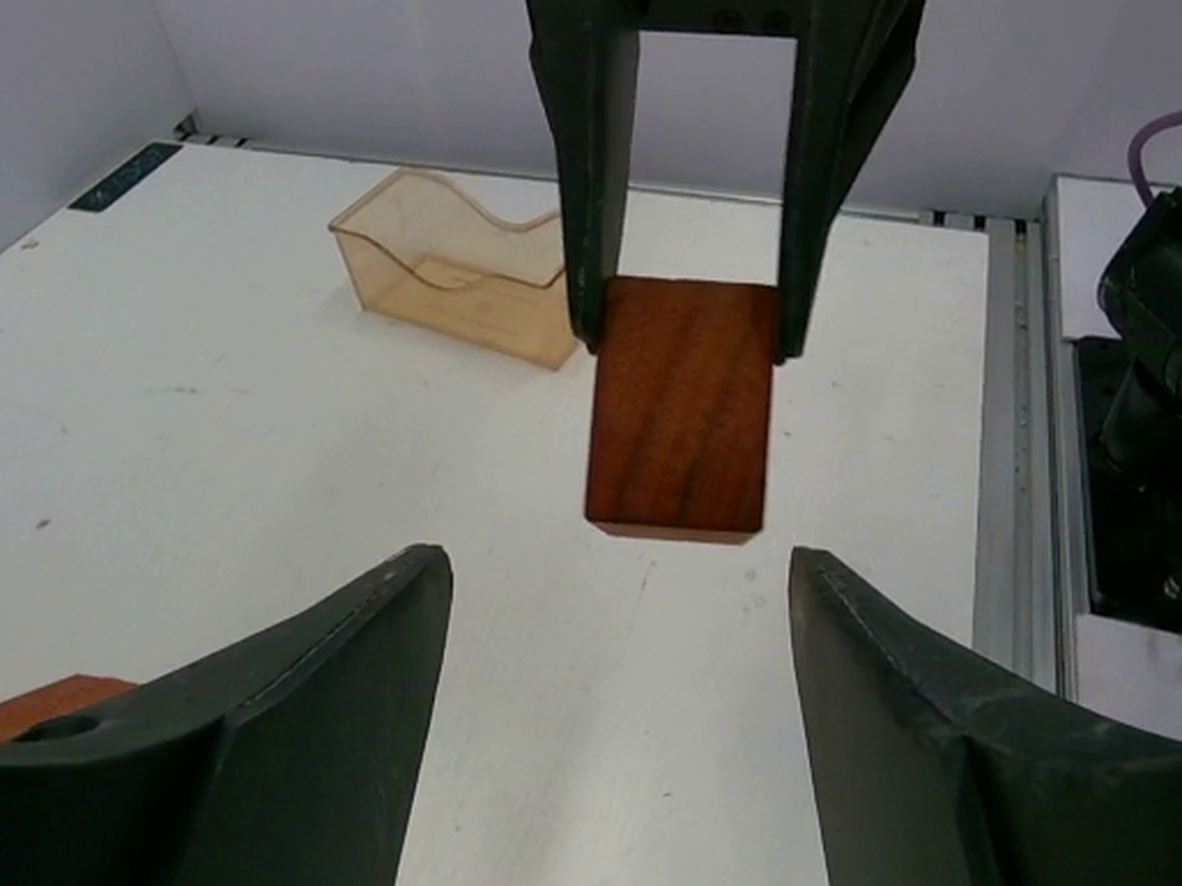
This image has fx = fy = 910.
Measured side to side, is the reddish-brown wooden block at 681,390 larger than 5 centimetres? no
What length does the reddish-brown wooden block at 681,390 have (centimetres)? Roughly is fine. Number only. 4
